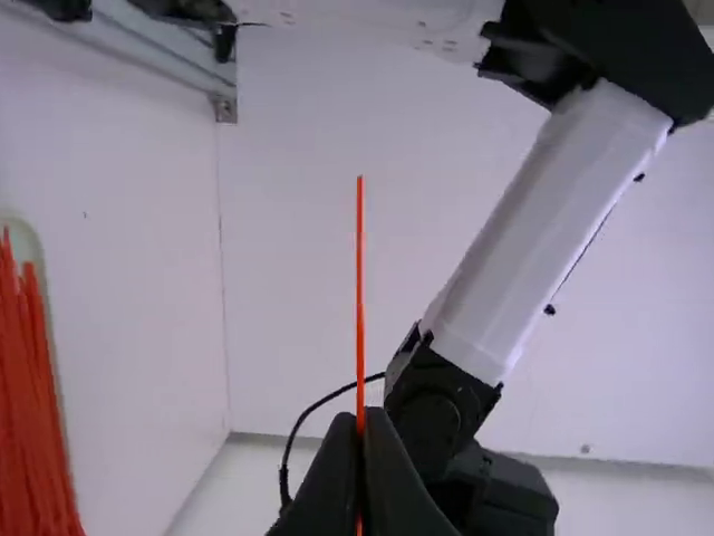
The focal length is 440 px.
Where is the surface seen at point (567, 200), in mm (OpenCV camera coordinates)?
(114, -40, 238)

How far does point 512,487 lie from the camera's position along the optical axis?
27.4cm

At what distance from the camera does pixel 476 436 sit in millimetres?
848

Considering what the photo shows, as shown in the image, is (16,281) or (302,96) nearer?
(16,281)

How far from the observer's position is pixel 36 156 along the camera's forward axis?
382mm

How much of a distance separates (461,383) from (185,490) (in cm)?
64.9

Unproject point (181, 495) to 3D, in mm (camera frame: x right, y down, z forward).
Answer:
(-285, 357, 697)

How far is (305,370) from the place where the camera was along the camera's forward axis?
0.85 meters

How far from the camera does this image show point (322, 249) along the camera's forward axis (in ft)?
2.58

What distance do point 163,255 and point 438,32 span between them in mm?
484

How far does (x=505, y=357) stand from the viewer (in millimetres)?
247

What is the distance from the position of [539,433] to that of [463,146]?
1.848 feet

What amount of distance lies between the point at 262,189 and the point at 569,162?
608mm

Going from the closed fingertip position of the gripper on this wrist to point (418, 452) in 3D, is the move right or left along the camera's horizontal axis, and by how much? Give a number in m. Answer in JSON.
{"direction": "right", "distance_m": 0.035}

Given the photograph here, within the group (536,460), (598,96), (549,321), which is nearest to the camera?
(598,96)

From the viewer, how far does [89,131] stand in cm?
44.6

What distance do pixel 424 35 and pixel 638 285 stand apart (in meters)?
0.69

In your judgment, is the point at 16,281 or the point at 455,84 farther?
the point at 455,84

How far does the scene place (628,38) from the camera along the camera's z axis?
212 mm

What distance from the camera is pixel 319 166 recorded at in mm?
753

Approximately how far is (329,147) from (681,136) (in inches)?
22.56

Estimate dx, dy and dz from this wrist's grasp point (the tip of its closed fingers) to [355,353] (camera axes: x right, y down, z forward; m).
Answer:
(-0.006, 0.105, 0.669)

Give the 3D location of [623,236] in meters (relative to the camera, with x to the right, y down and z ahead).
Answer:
(0.453, -0.063, 0.743)

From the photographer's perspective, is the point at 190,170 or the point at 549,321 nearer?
the point at 190,170

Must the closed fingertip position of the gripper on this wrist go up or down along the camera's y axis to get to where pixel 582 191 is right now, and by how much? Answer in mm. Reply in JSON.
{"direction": "up", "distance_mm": 79}

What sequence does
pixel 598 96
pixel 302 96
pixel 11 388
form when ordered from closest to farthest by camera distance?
pixel 598 96
pixel 11 388
pixel 302 96

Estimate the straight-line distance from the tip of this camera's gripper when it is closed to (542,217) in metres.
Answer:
0.19
